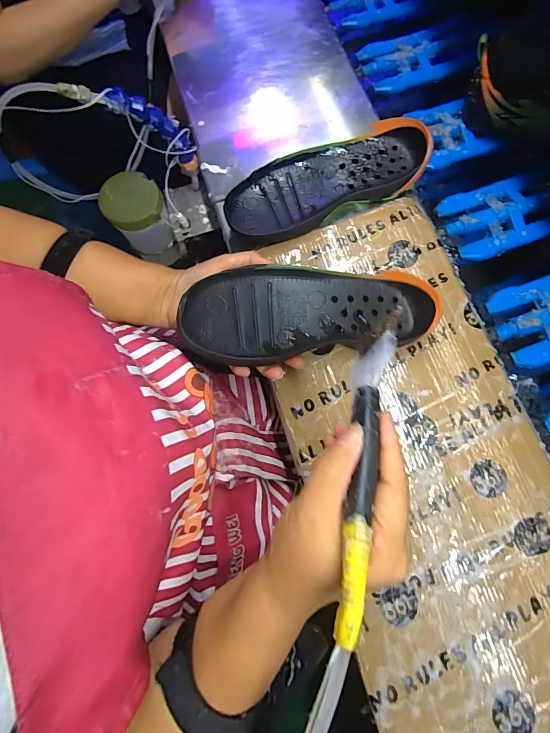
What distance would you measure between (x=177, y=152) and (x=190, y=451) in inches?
14.54

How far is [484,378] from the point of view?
0.394 metres

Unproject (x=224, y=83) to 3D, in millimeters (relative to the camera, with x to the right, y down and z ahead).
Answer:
(-68, -394, 507)

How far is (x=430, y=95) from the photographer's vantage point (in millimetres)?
514

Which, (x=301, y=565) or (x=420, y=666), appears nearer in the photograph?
(x=301, y=565)

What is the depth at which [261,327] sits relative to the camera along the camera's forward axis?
1.215 ft

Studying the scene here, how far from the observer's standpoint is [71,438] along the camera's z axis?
21.4 centimetres

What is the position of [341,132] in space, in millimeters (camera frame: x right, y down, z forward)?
(88, -307, 471)

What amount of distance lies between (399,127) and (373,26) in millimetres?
298

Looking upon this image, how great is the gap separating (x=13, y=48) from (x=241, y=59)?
29.3 cm

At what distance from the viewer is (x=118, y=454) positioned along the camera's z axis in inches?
9.03

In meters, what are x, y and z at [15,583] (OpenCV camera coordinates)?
(-0.104, 0.085, 0.187)

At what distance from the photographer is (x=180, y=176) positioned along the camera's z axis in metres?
0.531

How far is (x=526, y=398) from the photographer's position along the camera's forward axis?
40.3 centimetres

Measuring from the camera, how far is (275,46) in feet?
1.665

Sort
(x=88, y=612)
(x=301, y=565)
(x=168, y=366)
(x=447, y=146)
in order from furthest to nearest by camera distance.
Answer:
(x=447, y=146) > (x=168, y=366) > (x=301, y=565) > (x=88, y=612)

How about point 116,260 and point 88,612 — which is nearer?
point 88,612

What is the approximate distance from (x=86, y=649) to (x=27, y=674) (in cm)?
2.5

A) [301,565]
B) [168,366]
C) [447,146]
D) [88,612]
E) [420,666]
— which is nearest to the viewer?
[88,612]

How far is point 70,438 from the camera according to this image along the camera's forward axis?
21.4cm

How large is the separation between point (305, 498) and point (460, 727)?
0.304 meters

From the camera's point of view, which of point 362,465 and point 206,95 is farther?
point 206,95

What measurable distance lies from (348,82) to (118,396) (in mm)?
499
